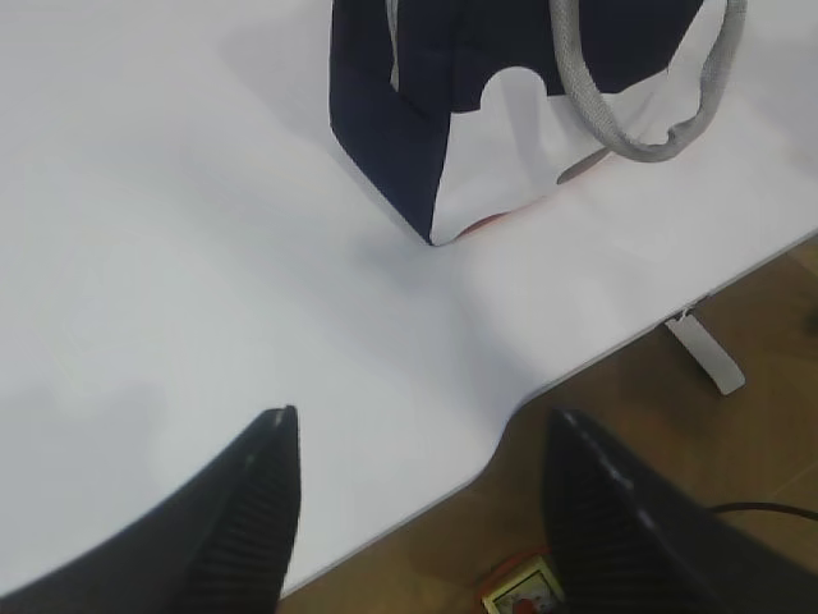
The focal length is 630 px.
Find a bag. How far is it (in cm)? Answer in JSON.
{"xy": [458, 147], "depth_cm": 39.2}
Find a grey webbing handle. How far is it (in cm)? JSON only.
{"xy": [592, 108], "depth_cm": 34.1}
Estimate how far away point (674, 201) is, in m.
0.492
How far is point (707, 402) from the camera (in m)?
1.179
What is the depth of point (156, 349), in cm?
41.7
